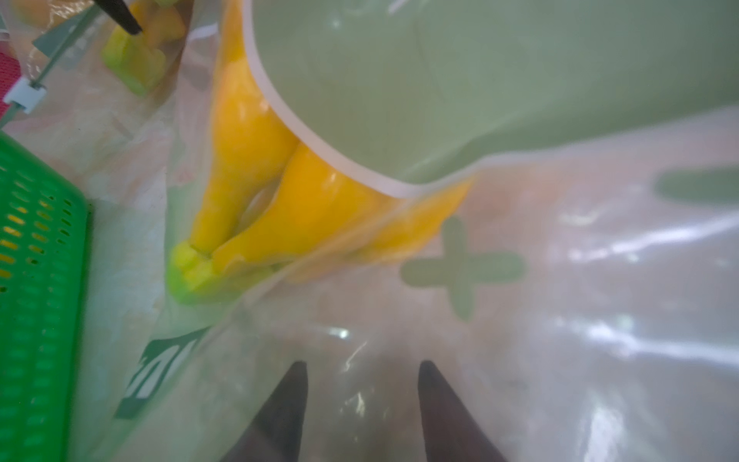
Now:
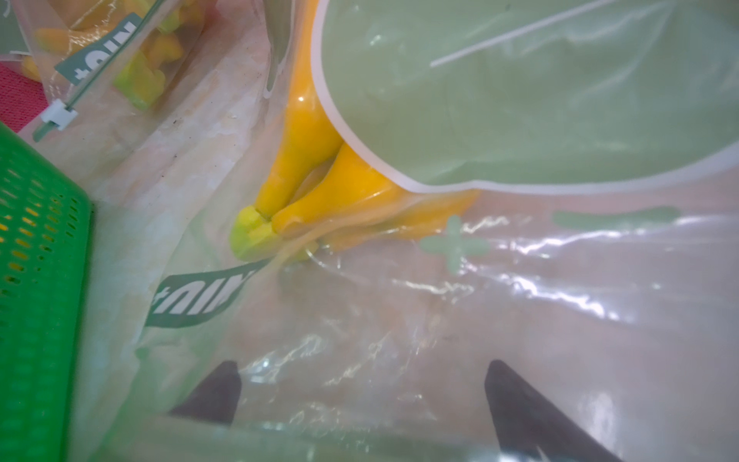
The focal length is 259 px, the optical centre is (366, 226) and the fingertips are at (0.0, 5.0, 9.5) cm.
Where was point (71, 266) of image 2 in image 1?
[65, 279]
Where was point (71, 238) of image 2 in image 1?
[64, 246]
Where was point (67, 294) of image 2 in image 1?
[61, 312]
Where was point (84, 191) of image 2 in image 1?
[80, 191]
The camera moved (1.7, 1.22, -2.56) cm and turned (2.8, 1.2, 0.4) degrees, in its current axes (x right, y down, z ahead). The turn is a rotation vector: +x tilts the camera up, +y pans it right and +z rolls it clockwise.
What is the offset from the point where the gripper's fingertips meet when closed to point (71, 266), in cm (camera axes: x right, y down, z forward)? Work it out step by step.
Match in image 1: (65, 279)
Lens distortion: small
Corrected for the turn = (65, 279) rotated by (-2.8, -1.2, -0.4) degrees = (49, 296)
Parallax in y = 296 - 266 = 30 px
Pixels from centre = 296 - 226 = 70 px
Depth = (focal length * move down - pixels from centre * move ahead) / parallax = (259 * 1.22 - 70 * (-2.56)) / 30 = (315.98 - (-179.2)) / 30 = 495.18 / 30 = 16.5 cm
Right of the camera ≈ -18.9 cm
Down from the camera ≈ 2.4 cm
From the fingertips = (right, down, depth) - fingertips = (-18.9, 2.4, 16.5) - (0.0, 5.0, 9.5) = (-18.9, -2.6, 7.0) cm
Between the fingers? no
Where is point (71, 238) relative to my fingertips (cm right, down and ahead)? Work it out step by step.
Match in image 1: (64, 246)
Lens distortion: small
Corrected for the turn = (64, 246) rotated by (-2.8, -1.2, -0.4) degrees = (49, 262)
Parallax in y = 262 - 238 = 24 px
Pixels from centre = 262 - 226 = 36 px
Depth = (focal length * move down - pixels from centre * move ahead) / parallax = (259 * 1.22 - 36 * (-2.56)) / 24 = (315.98 - (-92.16)) / 24 = 408.14 / 24 = 17.0 cm
Right of the camera = (x - centre x) * depth / focal length = (71 - 366) * 17.0 / 259 = -19.4 cm
Down from the camera = (y - centre y) * depth / focal length = (238 - 226) * 17.0 / 259 = 0.8 cm
From the fingertips = (right, down, depth) - fingertips = (-19.4, 0.8, 17.0) - (0.0, 5.0, 9.5) = (-19.4, -4.2, 7.5) cm
Between the fingers? no
